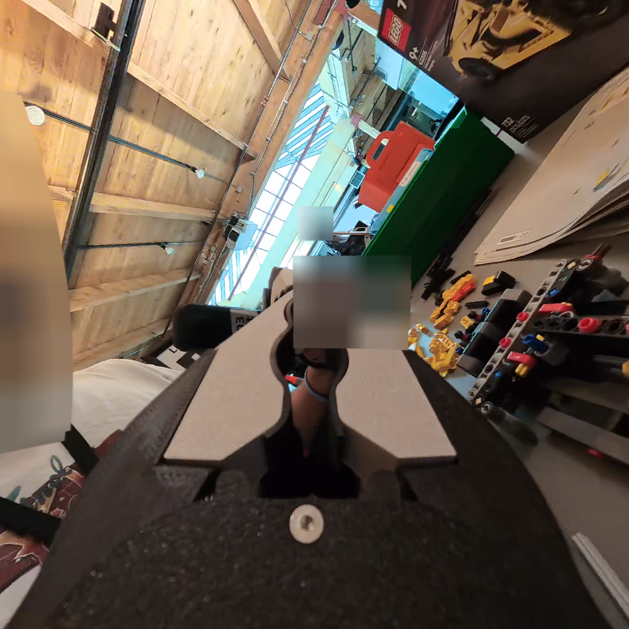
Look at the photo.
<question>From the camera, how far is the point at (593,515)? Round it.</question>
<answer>10 cm</answer>
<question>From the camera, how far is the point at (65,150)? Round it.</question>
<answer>261 cm</answer>
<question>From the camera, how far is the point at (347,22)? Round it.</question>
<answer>451 cm</answer>
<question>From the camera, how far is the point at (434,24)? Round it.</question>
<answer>36 cm</answer>
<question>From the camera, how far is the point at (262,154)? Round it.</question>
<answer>506 cm</answer>
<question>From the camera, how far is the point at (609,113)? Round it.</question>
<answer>26 cm</answer>
